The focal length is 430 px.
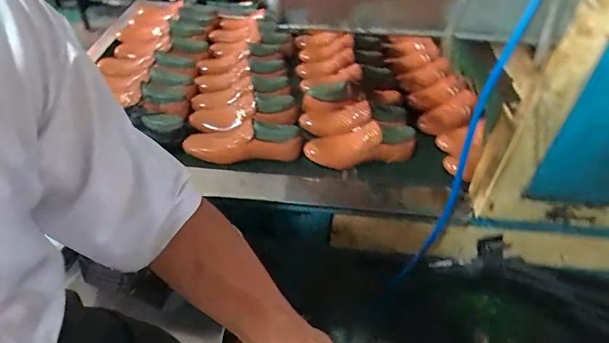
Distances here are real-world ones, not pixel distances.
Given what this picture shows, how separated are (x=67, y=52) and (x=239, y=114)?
0.69 metres

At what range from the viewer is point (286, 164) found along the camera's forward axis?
3.040ft

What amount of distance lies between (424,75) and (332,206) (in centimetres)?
59.8

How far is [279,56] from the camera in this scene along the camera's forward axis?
1253 millimetres

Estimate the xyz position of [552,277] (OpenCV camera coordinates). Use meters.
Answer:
(0.559, 0.238, 0.958)

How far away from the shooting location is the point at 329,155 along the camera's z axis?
0.91 metres

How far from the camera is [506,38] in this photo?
609 millimetres

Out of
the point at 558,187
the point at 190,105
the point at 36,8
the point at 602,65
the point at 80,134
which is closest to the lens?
the point at 36,8

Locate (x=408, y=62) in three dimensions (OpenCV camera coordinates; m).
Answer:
(0.321, -0.336, 1.318)

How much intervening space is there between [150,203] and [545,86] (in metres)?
0.60

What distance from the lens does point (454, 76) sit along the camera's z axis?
1145 mm

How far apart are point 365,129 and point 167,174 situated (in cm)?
59.8

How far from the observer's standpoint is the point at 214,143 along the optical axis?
92.3 centimetres

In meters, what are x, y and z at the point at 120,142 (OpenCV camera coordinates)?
(-0.149, -0.023, 0.345)

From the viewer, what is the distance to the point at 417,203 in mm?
867

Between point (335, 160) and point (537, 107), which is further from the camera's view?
point (335, 160)

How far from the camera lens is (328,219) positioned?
2.868 ft

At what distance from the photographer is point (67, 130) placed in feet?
1.01

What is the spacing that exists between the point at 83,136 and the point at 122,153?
0.125 feet

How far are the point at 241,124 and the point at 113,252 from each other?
1.895ft

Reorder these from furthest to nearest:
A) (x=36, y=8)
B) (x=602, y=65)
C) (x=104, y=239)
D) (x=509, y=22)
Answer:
1. (x=602, y=65)
2. (x=509, y=22)
3. (x=104, y=239)
4. (x=36, y=8)

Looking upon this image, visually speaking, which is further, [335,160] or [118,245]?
[335,160]
